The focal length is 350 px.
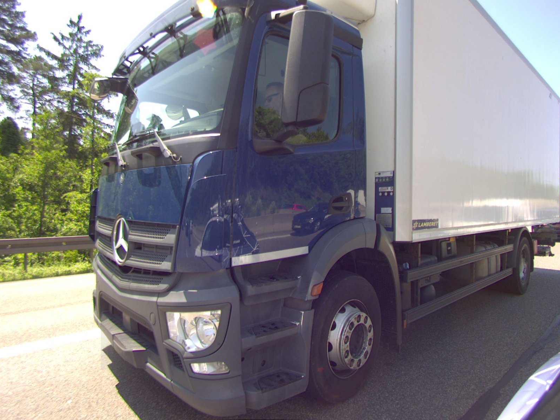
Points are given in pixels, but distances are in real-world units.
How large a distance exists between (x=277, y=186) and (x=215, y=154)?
1.45 ft

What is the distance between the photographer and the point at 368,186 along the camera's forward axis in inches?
140

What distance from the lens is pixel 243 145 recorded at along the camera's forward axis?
82.8 inches

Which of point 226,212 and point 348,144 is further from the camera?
point 348,144

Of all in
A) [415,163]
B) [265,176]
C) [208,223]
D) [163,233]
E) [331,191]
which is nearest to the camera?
[208,223]

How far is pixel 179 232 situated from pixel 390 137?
7.21 feet

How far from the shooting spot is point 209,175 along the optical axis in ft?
7.03

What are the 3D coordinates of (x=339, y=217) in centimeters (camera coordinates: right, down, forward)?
(45, 5, 268)

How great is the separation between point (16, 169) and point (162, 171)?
19585 mm

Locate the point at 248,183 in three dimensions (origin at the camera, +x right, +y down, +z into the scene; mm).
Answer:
(-195, -160, 2142)

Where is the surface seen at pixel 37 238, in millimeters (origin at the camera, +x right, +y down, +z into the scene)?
(-5127, 582, 7099)

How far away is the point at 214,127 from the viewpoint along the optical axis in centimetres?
225

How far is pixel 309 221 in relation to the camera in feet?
8.08

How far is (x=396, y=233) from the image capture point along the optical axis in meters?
3.33

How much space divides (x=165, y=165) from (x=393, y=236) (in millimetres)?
2037

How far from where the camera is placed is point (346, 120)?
2.79 metres

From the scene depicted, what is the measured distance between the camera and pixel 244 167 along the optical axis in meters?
2.12

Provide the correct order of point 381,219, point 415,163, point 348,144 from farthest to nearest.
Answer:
point 381,219 > point 415,163 > point 348,144

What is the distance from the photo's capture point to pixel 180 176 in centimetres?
227

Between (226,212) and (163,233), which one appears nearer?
(226,212)

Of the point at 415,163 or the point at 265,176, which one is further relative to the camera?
the point at 415,163

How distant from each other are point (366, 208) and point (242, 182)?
1.83 meters

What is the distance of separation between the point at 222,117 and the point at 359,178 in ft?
5.60
